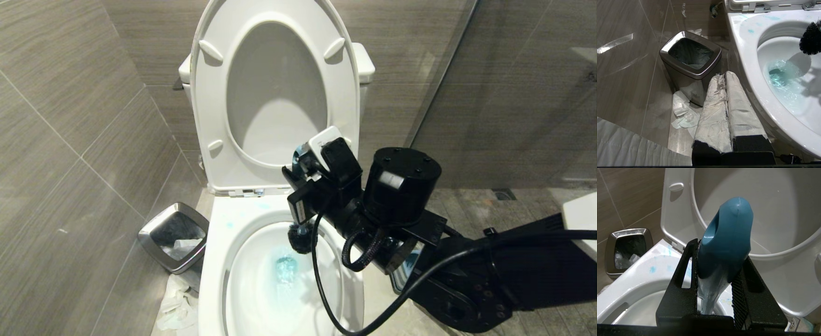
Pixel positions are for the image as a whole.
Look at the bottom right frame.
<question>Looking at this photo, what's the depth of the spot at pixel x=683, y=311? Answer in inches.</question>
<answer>2.7 inches</answer>
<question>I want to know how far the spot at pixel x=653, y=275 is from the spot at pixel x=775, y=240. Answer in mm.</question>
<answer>294 millimeters</answer>
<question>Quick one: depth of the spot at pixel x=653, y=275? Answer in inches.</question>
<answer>14.9 inches</answer>
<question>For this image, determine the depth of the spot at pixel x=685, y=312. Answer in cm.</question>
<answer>6.7 centimeters</answer>
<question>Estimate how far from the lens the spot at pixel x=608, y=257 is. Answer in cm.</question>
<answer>53.5 centimeters</answer>
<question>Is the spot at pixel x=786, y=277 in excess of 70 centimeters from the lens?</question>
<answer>nope</answer>
